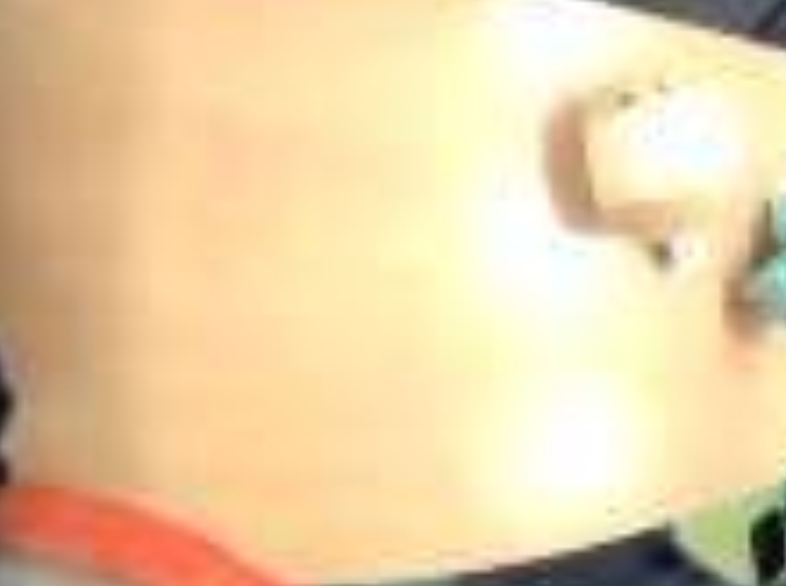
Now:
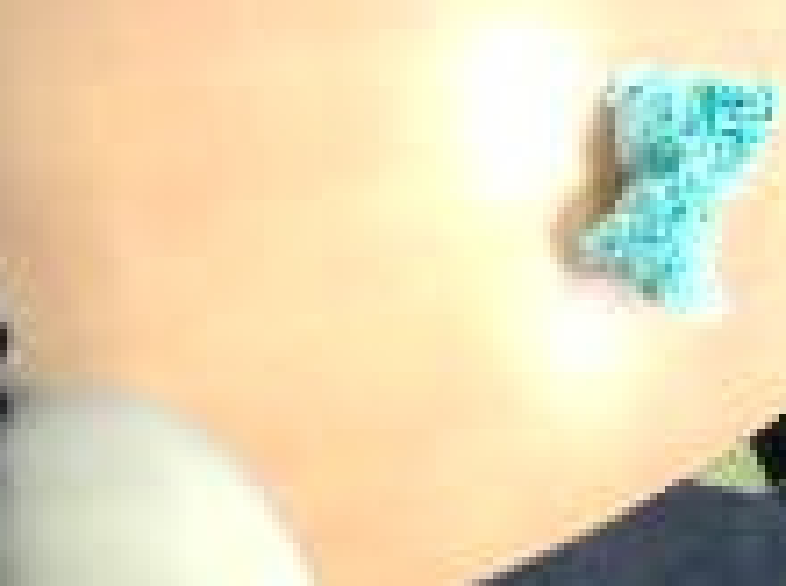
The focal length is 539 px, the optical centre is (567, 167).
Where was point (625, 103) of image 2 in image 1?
[780, 201]
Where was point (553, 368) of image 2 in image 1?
[707, 371]
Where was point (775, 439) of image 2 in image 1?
[771, 534]
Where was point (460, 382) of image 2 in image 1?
[656, 363]
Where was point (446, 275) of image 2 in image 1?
[667, 286]
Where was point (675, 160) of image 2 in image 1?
out of view
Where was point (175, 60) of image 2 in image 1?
[552, 103]
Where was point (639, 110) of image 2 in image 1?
out of view
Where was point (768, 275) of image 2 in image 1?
out of view
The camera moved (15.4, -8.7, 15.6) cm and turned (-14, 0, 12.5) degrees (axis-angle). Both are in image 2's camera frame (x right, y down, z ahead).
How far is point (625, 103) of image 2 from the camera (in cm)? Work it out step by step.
Match in image 1: (780, 201)
Lens distortion: too large to triangulate
Estimated depth ≈ 32.1 cm
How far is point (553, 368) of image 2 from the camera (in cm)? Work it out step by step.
Match in image 1: (707, 371)
Lens distortion: too large to triangulate
Estimated depth ≈ 31.7 cm
